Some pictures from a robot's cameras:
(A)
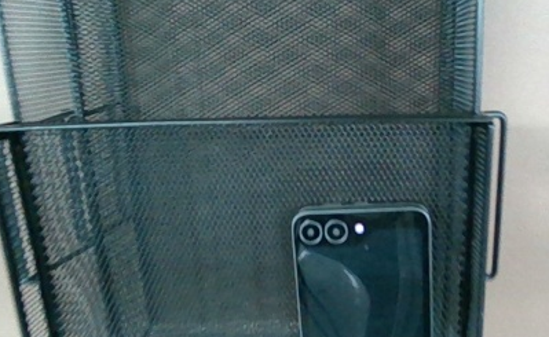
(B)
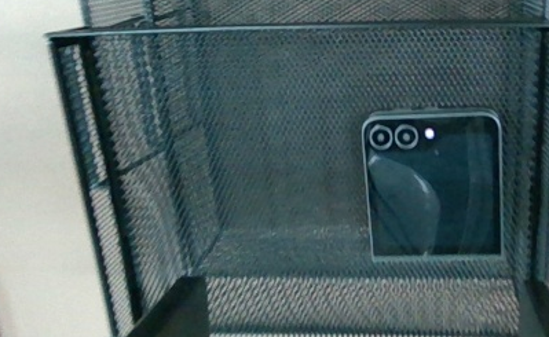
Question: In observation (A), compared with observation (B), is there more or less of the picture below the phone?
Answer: less

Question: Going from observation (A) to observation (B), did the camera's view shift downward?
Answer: yes

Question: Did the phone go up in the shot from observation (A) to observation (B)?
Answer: yes

